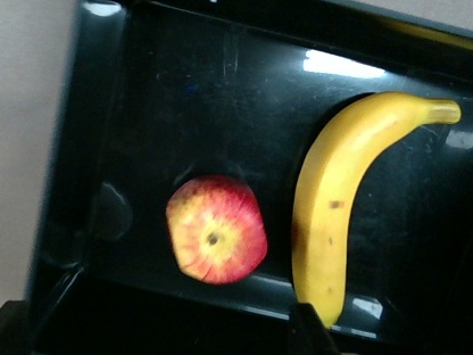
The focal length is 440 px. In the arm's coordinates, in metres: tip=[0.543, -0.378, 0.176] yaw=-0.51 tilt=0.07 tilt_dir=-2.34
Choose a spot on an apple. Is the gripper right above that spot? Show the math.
Apple: at (215, 229)
Going straight down, the gripper lands at: (173, 228)
Offset right in the picture ≈ 0.026 m
Offset up in the picture ≈ 0.001 m
Picture right, in the arm's axes = (cos(yaw), sin(yaw)) = (cos(-0.51), sin(-0.51)) = (0.873, -0.488)
Picture up, in the arm's axes = (-sin(yaw), cos(yaw)) = (0.488, 0.873)
Move = offset right * picture right + offset up * picture up = 0.026 * (0.873, -0.488) + 0.001 * (0.488, 0.873) = (0.023, -0.012) m
New position = tip + move = (0.543, -0.378) + (0.023, -0.012) = (0.566, -0.390) m
Length of the move = sqrt(0.023^2 + (-0.012)^2) = 0.026 m
Lined up (within 0.02 m)? 0.026 >= 0.02, so no
